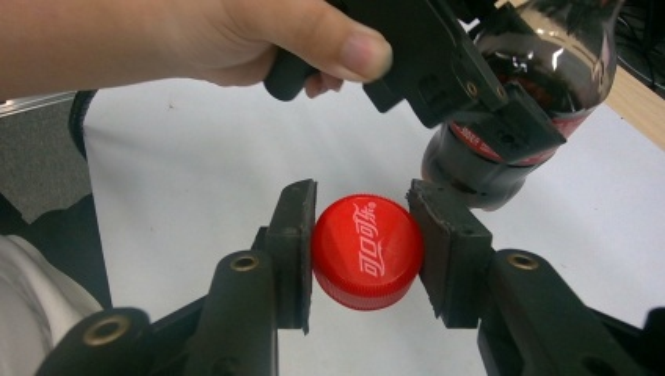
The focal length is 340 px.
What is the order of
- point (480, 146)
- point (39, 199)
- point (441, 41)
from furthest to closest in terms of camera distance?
point (39, 199)
point (480, 146)
point (441, 41)

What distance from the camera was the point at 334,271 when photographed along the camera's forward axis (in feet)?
0.267

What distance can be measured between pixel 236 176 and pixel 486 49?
219 mm

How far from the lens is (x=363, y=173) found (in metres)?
0.303

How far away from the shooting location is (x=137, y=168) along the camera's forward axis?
11.78 inches

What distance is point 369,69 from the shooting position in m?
0.118

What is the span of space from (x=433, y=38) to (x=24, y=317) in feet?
1.043

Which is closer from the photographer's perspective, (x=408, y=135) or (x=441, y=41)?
(x=441, y=41)

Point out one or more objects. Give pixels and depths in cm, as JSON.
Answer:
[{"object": "red bottle cap", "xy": [367, 251], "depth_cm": 8.3}]

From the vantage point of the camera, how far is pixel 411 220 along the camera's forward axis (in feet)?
0.298

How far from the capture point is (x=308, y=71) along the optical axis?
0.538ft

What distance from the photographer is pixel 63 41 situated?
162 mm

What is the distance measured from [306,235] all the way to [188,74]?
0.137 meters

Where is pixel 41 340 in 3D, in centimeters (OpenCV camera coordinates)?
(-20.5, 10.8, 24.0)

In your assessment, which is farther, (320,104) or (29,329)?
(320,104)

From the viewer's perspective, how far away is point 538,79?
135 mm

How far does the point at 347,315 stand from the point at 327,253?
0.176 meters

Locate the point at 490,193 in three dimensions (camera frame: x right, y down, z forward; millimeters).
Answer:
(88, 3, 187)
